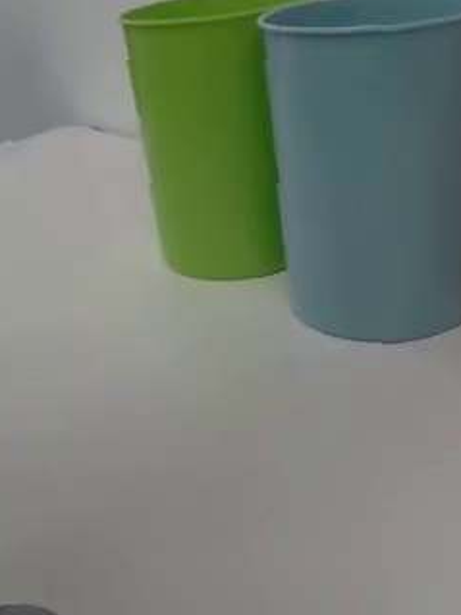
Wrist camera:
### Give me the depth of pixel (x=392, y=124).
47.8cm

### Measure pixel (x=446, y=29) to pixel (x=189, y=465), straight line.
30.1cm

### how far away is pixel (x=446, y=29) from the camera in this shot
45.2cm

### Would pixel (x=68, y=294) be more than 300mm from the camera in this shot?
yes

